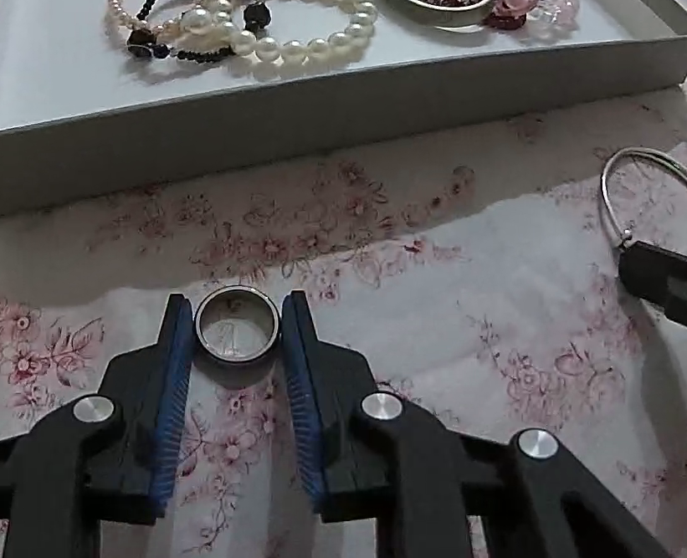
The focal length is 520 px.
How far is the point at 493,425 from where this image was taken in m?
0.13

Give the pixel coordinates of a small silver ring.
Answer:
(237, 330)

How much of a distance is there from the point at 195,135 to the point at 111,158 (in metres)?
0.02

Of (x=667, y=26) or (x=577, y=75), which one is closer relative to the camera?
(x=577, y=75)

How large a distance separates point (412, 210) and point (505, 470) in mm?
97

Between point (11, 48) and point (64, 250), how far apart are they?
11.1 centimetres

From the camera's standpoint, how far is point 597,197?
17.3 cm

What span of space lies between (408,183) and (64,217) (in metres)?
0.11

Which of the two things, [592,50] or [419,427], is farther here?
[592,50]

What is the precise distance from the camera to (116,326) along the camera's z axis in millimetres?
125

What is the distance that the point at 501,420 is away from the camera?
5.09 inches

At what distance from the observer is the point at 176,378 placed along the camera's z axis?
92mm

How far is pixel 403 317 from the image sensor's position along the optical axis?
140 mm

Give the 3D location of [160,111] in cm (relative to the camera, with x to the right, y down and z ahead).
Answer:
(-4.6, -4.2, 12.0)

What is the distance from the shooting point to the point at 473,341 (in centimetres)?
13.9

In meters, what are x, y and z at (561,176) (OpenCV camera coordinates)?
(0.081, -0.033, 0.175)

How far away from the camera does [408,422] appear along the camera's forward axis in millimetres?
80

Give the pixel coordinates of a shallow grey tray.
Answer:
(323, 132)

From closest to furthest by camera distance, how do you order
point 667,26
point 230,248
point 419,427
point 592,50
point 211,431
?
point 419,427 → point 211,431 → point 230,248 → point 592,50 → point 667,26
